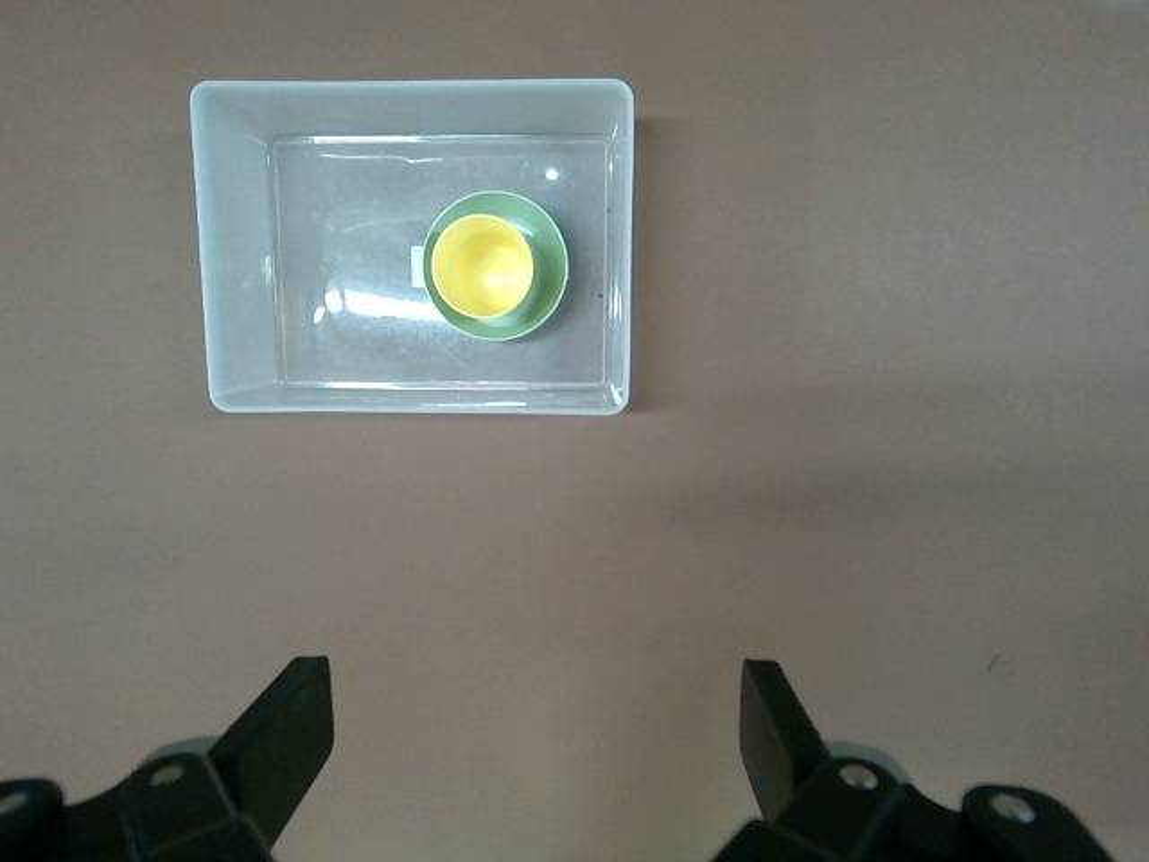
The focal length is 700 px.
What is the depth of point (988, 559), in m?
0.635
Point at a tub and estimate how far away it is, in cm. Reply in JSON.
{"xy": [232, 245], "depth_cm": 54.5}
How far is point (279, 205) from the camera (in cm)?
60.2
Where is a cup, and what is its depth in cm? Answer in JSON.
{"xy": [482, 266], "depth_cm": 53.4}
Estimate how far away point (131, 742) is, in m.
0.673
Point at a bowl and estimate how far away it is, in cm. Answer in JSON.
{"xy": [548, 299], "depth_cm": 55.3}
